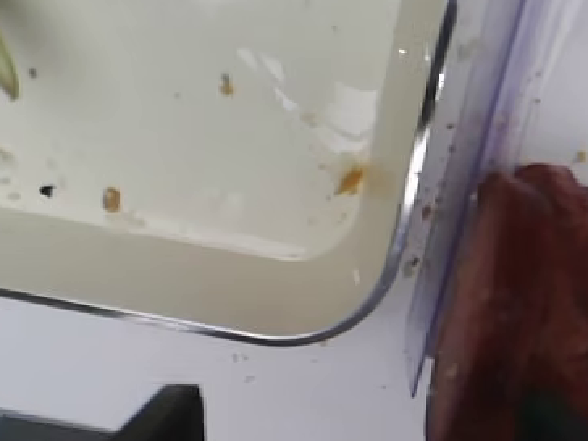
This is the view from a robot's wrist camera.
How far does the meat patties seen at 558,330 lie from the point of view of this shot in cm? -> 13.8
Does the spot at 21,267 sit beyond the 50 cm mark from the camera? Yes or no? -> no
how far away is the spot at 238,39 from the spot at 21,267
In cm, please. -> 7.7
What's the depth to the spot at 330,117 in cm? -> 19.0
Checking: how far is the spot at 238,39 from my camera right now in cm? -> 18.5
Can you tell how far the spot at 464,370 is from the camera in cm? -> 13.9
